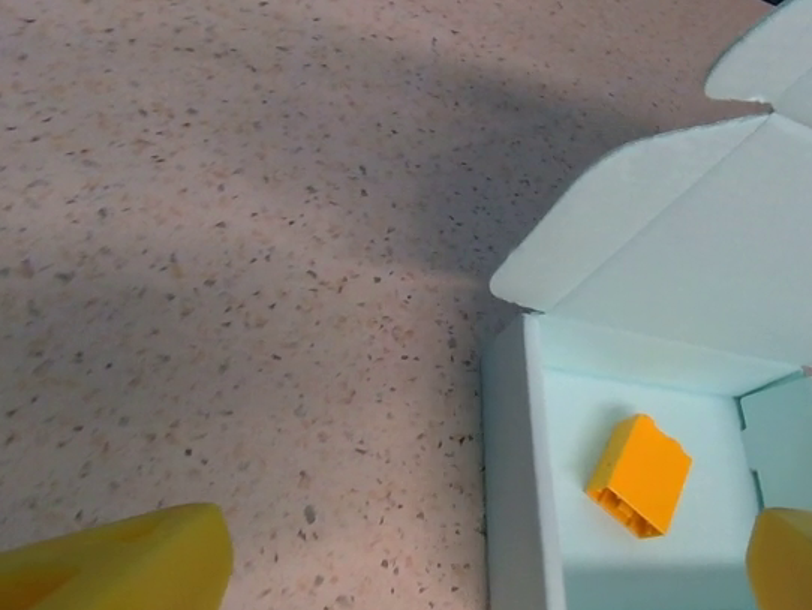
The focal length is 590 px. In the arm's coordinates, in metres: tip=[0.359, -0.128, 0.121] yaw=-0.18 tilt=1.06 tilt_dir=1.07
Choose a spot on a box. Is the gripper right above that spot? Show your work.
Box: pixel (721, 257)
Spot straight below the gripper: (312, 584)
Error right in the image ≈ 0.086 m
Error up in the image ≈ 0.091 m
Image right, in the arm's axes = (cos(yaw), sin(yaw)) = (cos(-0.18), sin(-0.18)) = (0.984, -0.179)
Image up, in the arm's axes = (-sin(yaw), cos(yaw)) = (0.179, 0.984)
Move = error right × image right + error up × image up = 0.086 × (0.984, -0.179) + 0.091 × (0.179, 0.984) = (0.101, 0.074) m
New position = tip + move = (0.359, -0.128) + (0.101, 0.074) = (0.460, -0.054) m
Distance to move = √(0.101² + 0.074²) = 0.125 m
Lined up (within 0.02 m)? 0.125 ≥ 0.02, so no
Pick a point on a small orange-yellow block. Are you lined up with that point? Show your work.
Small orange-yellow block: pixel (640, 472)
Spot straight below the gripper: (312, 584)
Error right in the image ≈ 0.121 m
Error up in the image ≈ 0.046 m
Image right, in the arm's axes = (cos(yaw), sin(yaw)) = (cos(-0.18), sin(-0.18)) = (0.984, -0.179)
Image up, in the arm's axes = (-sin(yaw), cos(yaw)) = (0.179, 0.984)
Move = error right × image right + error up × image up = 0.121 × (0.984, -0.179) + 0.046 × (0.179, 0.984) = (0.127, 0.024) m
New position = tip + move = (0.359, -0.128) + (0.127, 0.024) = (0.486, -0.104) m
Distance to move = √(0.127² + 0.024²) = 0.129 m
Lined up (within 0.02 m)? 0.129 ≥ 0.02, so no
